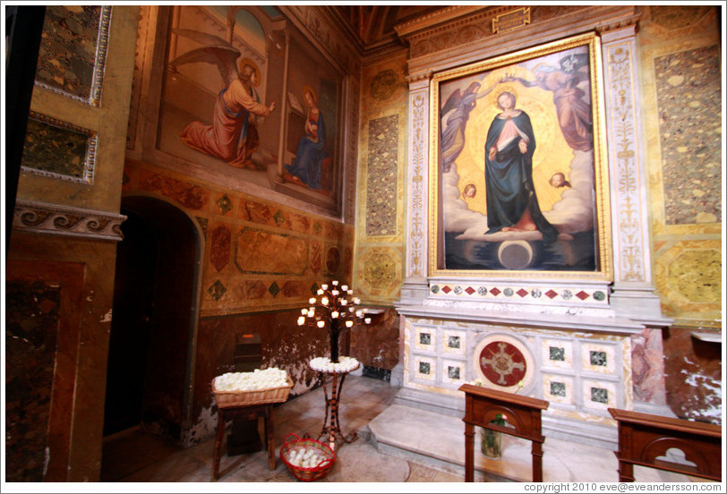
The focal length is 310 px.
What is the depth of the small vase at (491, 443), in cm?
303.1
